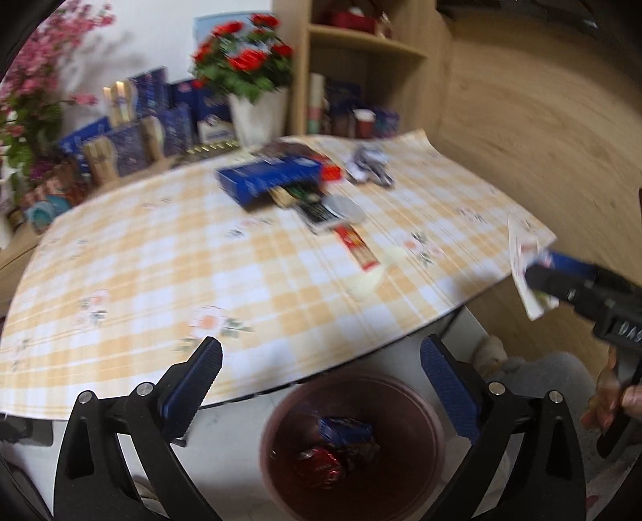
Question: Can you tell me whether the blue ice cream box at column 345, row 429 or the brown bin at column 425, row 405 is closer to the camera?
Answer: brown bin

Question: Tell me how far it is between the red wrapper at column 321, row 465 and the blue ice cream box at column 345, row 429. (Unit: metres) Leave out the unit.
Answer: 0.094

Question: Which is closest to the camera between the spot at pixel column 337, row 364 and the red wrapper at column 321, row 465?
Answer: spot at pixel column 337, row 364

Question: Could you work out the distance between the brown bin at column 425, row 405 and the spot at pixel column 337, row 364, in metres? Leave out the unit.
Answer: 0.215

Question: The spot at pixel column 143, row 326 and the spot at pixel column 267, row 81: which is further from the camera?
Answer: spot at pixel column 267, row 81

